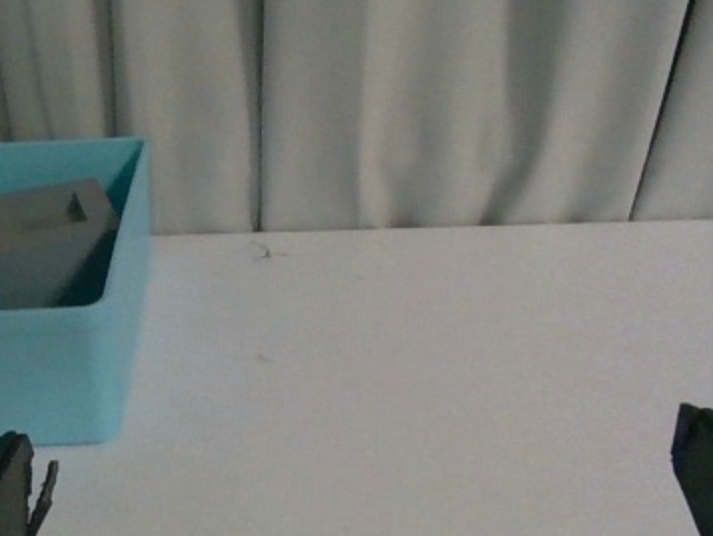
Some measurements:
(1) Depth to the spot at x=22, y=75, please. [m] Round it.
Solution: 0.58 m.
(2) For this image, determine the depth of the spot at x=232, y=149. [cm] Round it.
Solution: 65 cm.
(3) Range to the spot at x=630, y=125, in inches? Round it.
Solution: 26 in.
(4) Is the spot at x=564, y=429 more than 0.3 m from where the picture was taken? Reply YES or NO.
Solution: YES.
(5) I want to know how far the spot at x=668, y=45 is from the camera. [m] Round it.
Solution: 0.63 m.
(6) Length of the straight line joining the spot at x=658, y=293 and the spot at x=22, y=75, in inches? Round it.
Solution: 20 in.
